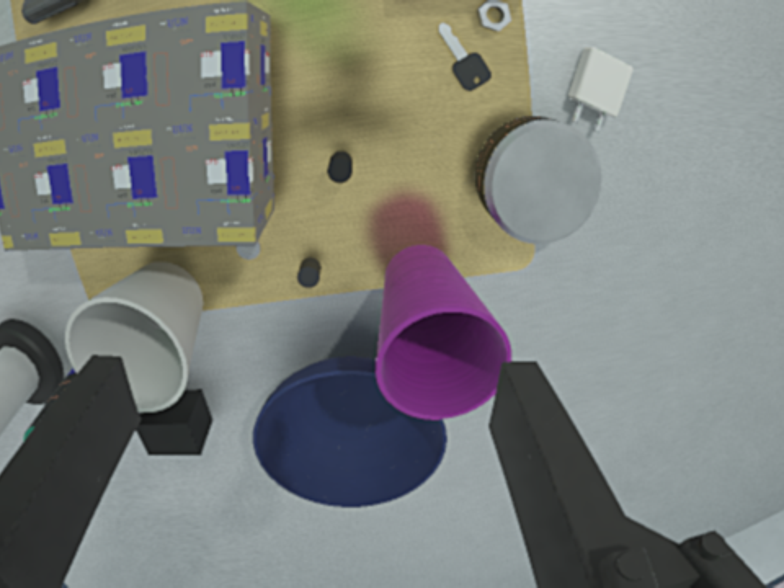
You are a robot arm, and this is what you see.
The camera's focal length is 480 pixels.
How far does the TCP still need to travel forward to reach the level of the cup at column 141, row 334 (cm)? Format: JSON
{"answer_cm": 22.3}
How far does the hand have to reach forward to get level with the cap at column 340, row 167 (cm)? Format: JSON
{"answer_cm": 21.2}
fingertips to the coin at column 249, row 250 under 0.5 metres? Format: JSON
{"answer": true}
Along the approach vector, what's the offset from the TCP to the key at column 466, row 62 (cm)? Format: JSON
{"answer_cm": 23.8}
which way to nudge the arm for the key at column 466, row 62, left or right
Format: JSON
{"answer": "right"}
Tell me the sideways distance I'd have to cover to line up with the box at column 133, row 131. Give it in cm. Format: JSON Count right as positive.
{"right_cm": -11.2}
